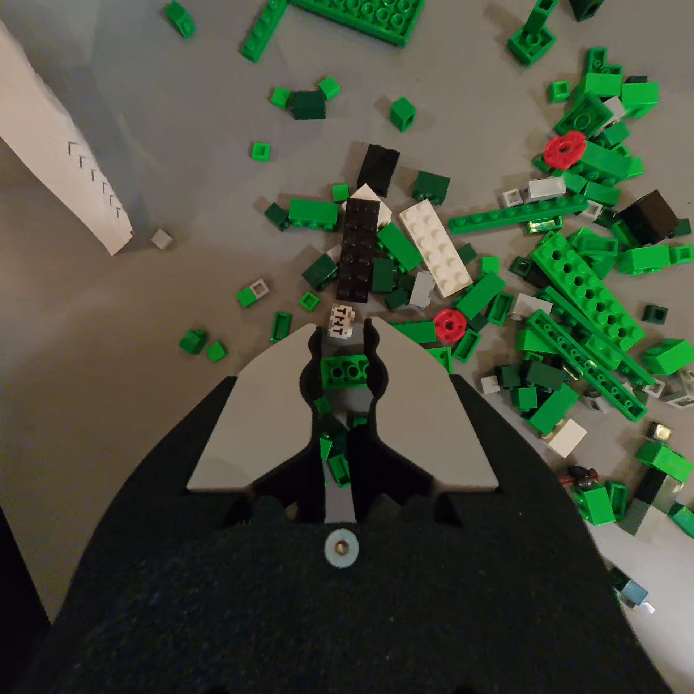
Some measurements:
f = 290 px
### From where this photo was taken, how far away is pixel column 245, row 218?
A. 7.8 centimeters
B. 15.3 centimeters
B

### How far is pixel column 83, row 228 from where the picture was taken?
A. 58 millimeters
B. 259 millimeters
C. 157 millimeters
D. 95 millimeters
C

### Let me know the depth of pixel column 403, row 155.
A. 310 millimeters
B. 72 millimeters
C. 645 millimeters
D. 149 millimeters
D

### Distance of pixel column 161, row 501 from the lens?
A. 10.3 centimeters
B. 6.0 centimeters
B

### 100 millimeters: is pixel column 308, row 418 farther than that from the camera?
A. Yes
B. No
B

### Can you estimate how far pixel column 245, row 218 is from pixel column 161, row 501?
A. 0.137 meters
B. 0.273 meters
A

